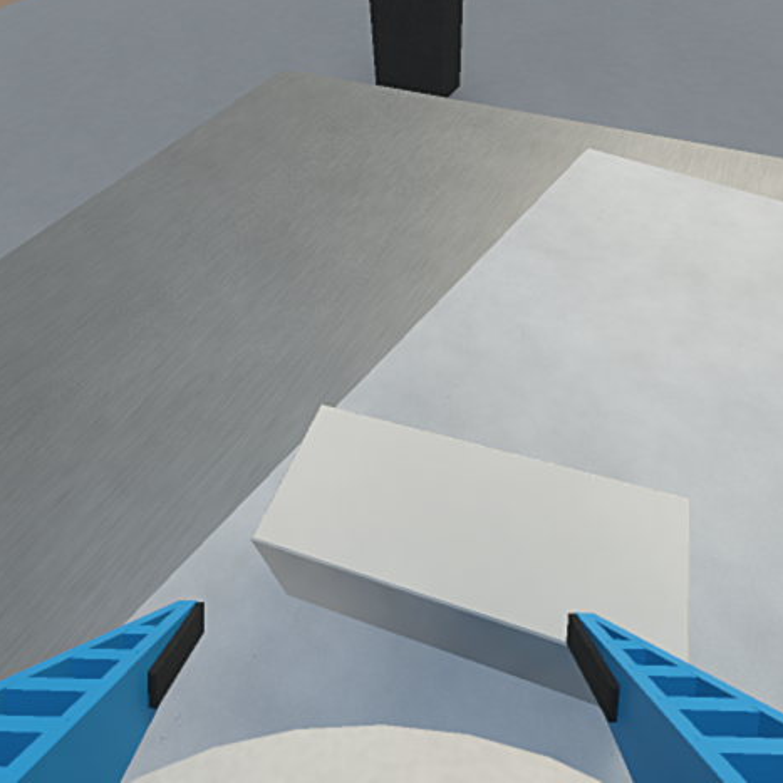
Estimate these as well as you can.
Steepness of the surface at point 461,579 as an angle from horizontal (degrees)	0
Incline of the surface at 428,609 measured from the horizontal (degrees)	90
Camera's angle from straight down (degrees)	38
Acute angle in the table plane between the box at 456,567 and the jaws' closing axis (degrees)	18
